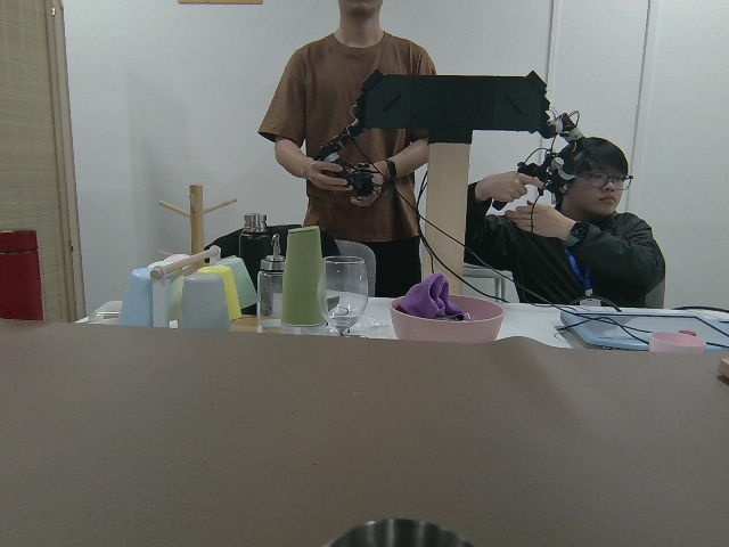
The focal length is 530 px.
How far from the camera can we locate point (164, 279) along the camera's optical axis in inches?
30.77

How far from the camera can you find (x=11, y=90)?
1.59 metres

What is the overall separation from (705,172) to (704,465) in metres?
2.54

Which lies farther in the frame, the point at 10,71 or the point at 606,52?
the point at 606,52

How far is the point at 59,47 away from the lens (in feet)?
5.82

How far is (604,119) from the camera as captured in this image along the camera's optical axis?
8.141 feet

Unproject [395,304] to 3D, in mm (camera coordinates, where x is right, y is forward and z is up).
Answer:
(55, 951, -51)

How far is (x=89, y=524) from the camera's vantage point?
0.32 metres

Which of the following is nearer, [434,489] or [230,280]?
[434,489]

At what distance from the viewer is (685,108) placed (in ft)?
8.01

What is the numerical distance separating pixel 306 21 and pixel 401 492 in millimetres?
2490

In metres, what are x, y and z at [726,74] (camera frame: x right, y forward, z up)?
(1.649, 2.404, 0.924)

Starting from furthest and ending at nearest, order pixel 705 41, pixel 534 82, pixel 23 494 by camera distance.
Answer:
1. pixel 705 41
2. pixel 534 82
3. pixel 23 494

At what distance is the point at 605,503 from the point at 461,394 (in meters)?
0.19

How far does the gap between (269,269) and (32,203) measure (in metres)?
1.21

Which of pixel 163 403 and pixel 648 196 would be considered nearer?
pixel 163 403

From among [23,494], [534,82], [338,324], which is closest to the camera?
[23,494]

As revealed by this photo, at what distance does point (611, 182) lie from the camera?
4.845ft

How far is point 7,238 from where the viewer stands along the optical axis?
749mm

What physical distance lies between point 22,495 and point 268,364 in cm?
28.2

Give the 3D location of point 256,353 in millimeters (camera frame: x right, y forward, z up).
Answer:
(-129, 631, -92)

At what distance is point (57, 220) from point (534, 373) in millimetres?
1757

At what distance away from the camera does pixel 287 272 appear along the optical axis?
2.680ft
